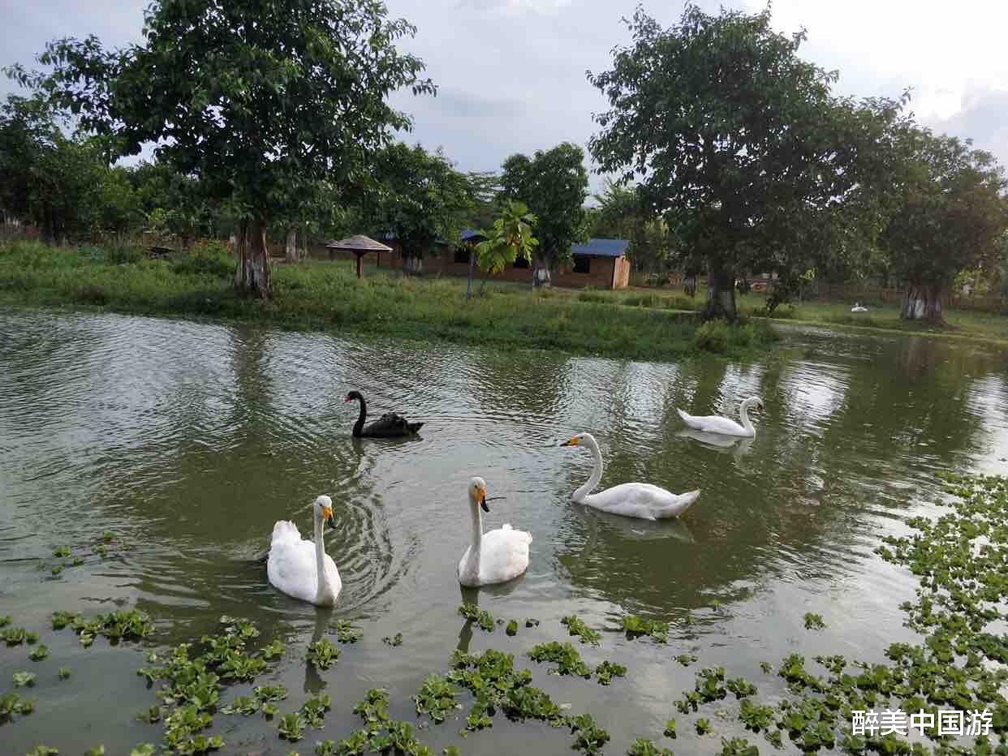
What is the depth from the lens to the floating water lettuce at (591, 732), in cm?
505.5
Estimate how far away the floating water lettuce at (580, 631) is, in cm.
639.5
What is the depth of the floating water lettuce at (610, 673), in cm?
584.4
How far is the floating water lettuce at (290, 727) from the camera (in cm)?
489.5
